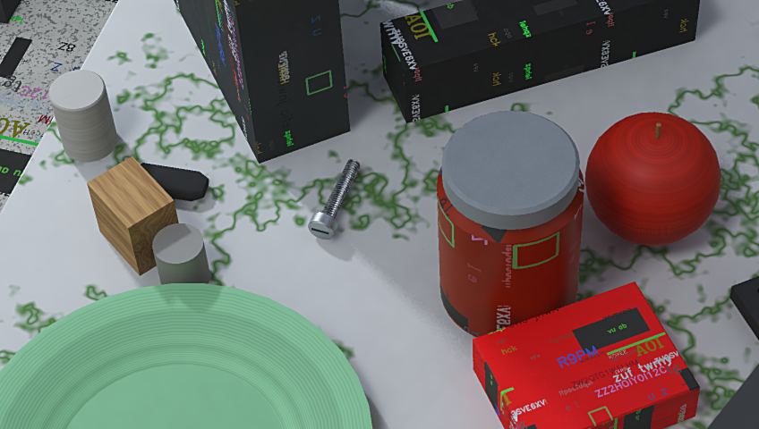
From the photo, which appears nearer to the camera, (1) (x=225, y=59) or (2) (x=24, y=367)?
(2) (x=24, y=367)

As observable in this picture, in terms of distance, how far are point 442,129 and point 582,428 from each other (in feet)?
0.760

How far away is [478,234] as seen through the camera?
2.865 ft

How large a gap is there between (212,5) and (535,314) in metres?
0.248

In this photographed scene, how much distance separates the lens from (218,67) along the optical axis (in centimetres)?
104.3

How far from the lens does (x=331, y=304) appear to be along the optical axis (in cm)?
96.4

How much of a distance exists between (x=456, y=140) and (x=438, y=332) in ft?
0.383

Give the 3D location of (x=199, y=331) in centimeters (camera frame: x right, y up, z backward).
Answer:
(-9.4, -6.1, -94.5)

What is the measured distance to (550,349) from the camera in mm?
906

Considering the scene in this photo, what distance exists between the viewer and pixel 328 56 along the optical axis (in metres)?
0.987

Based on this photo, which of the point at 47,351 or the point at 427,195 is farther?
the point at 427,195

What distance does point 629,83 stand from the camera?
1054 millimetres

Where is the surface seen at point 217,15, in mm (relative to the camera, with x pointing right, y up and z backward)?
(-88, 108, -987)

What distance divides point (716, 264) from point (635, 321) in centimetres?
8.0

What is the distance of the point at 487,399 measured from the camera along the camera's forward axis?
922 mm

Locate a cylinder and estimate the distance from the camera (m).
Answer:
[83, 115], 1.005 m

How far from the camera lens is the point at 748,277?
96.3 cm

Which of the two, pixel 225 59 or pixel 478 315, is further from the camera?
pixel 225 59
